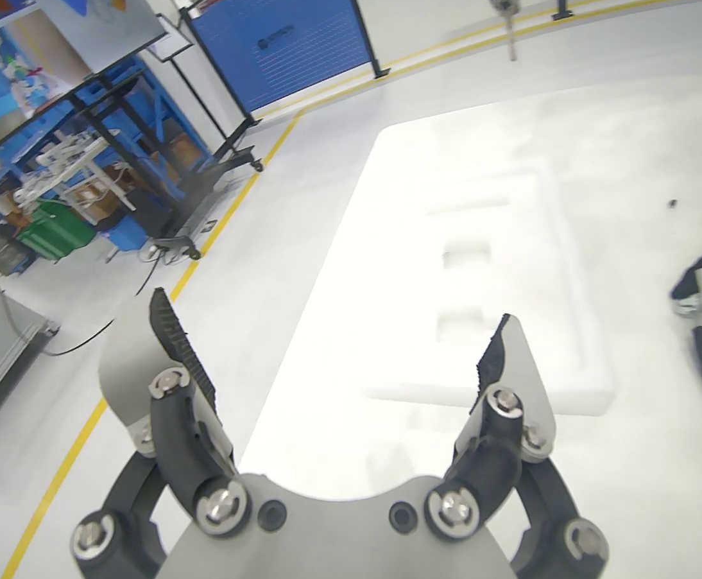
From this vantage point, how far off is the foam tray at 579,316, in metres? 0.245 m
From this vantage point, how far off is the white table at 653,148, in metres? 0.384 m
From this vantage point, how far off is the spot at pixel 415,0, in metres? 2.304 m
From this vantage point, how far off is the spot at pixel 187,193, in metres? 2.320 m
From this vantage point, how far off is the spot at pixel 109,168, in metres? 2.053 m
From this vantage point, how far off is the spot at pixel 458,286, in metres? 0.314 m
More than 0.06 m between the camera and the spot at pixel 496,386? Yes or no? yes
